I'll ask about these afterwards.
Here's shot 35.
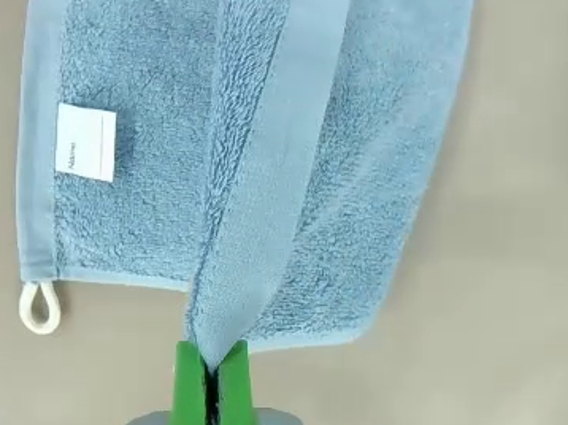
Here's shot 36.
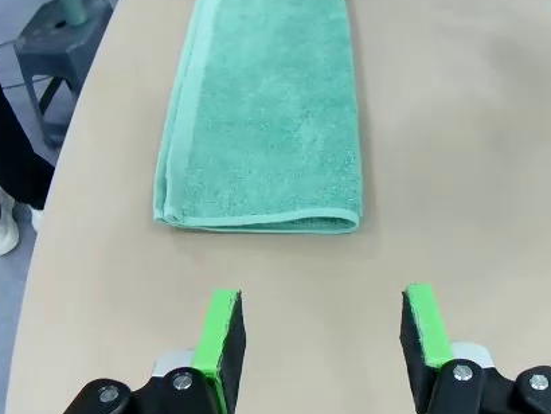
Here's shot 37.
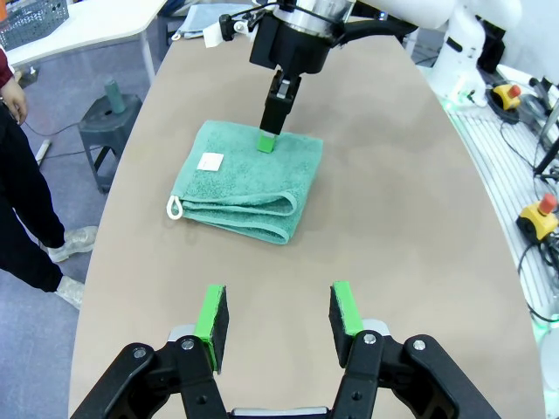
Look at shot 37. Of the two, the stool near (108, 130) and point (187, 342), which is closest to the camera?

point (187, 342)

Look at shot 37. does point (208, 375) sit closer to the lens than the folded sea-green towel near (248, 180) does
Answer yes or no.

yes

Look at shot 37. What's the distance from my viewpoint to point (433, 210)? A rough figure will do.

43 cm

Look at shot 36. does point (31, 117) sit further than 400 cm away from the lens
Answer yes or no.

no

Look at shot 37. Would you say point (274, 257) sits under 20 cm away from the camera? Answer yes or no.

no

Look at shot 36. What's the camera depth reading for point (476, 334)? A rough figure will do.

33 cm

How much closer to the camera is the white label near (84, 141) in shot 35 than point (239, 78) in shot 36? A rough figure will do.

22 cm

